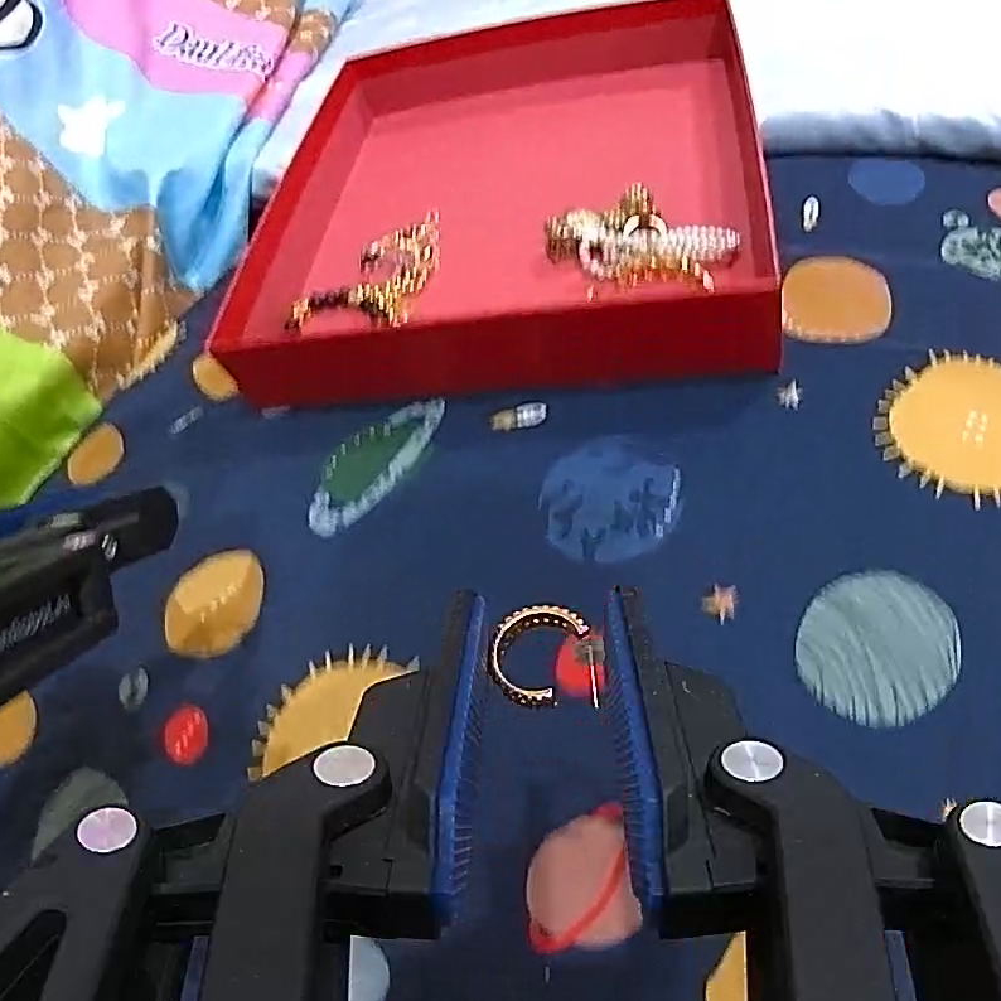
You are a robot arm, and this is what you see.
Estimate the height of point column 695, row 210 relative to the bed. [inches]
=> 0.7
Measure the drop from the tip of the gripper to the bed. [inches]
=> 3.7
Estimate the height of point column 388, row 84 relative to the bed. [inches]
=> 2.5
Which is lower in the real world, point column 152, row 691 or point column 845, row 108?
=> point column 152, row 691
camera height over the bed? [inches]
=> 8.2
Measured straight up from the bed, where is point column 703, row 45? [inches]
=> 2.2
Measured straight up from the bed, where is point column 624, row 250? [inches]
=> 0.8
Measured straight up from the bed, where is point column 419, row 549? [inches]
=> 0.0
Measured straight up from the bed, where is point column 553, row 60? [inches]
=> 2.3
